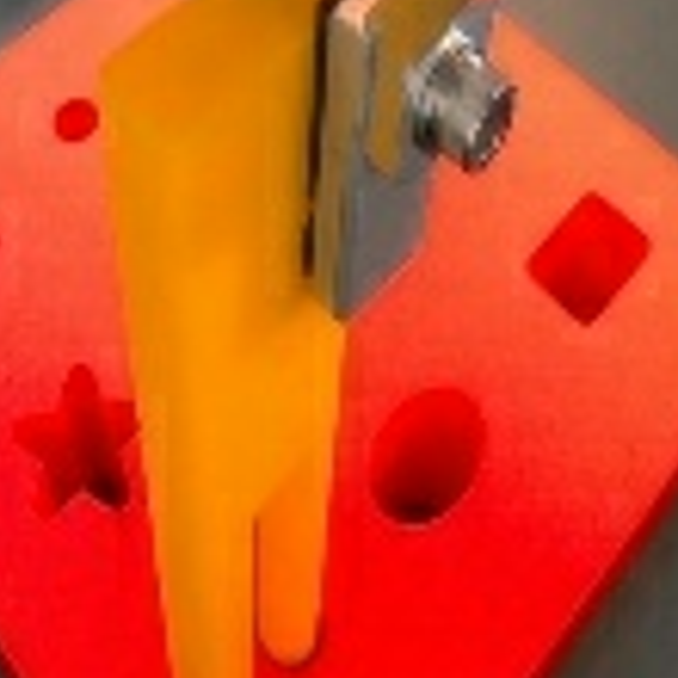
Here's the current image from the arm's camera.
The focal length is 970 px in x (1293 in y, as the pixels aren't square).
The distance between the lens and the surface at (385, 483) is 277 mm.
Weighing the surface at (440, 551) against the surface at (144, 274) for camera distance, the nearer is the surface at (144, 274).
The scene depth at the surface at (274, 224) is 134 mm.
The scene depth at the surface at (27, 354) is 272 mm.
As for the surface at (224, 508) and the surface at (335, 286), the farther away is the surface at (224, 508).
